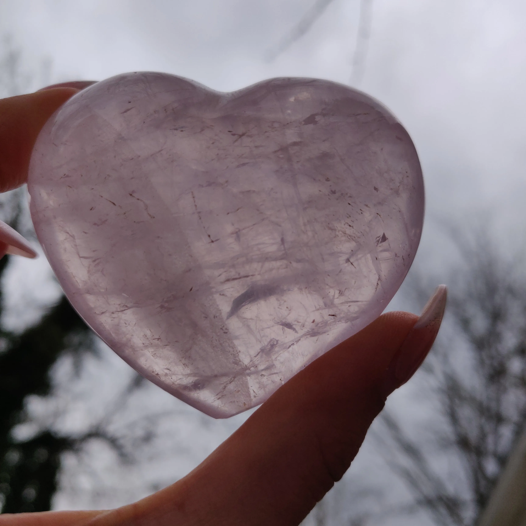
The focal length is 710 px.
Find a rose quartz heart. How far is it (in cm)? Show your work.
Position in the image: (224, 224)
Edge pixels: (32, 214), (420, 230)
Apparent span = √((420 − 32)² + (230 − 214)²) = 388 px
Actual span ≈ 7.3 cm
Depth = focal length × actual span ÷ apparent span = 710 × 7.3 ÷ 388 = 13.4 cm
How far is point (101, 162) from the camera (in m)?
0.131
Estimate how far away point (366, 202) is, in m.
0.131
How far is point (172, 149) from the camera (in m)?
0.132
